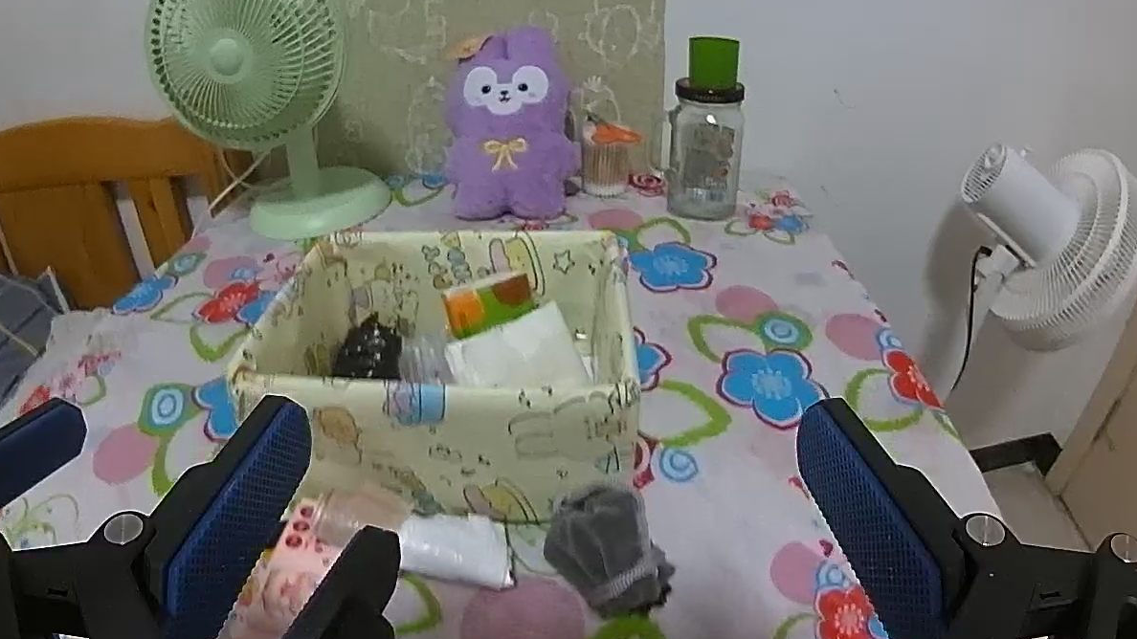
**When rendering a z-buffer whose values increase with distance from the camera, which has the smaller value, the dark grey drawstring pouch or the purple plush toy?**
the dark grey drawstring pouch

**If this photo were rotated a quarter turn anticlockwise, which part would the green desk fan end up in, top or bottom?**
bottom

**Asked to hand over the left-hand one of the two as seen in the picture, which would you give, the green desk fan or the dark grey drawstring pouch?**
the green desk fan

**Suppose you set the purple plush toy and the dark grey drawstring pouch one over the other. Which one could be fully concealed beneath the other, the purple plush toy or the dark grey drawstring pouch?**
the dark grey drawstring pouch

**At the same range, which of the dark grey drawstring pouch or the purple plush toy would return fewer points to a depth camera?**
the dark grey drawstring pouch

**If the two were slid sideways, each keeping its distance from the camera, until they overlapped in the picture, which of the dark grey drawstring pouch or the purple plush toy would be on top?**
the dark grey drawstring pouch

